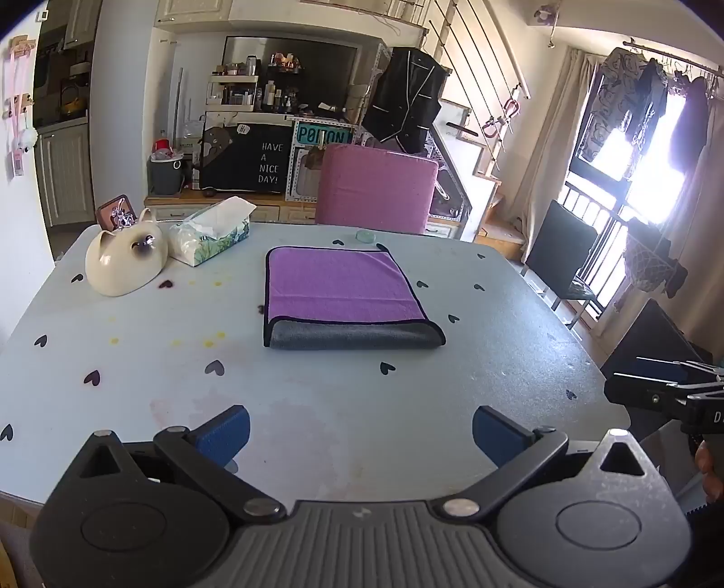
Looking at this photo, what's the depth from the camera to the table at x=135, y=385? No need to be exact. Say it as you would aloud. Thirty-eight centimetres.
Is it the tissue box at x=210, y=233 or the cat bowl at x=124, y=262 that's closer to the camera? The cat bowl.
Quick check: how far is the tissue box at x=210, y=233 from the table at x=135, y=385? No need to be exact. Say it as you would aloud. Thirty-three centimetres.
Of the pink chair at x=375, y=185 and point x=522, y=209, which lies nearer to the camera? The pink chair at x=375, y=185.
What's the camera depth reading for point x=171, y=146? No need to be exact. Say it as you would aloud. One hundred ninety-three centimetres.
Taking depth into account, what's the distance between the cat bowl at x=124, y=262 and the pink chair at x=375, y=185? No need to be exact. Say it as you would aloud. One hundred seventy-six centimetres.
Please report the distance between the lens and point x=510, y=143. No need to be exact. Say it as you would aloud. Two hundred fifty-two centimetres.
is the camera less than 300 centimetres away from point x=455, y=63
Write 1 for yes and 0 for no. 1
